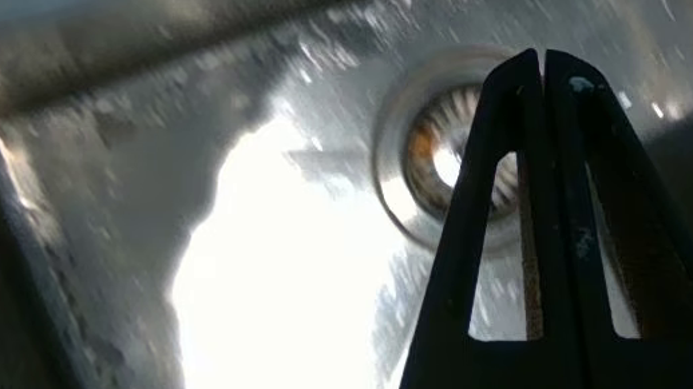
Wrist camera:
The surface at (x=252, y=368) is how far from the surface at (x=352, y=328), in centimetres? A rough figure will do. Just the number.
6
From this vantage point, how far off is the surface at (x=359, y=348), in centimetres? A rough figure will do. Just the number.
50
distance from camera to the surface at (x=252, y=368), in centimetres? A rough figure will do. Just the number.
50
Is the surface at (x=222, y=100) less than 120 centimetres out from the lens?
yep
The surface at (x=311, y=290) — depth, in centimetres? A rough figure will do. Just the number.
49
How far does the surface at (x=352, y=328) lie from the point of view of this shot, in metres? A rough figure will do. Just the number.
0.50
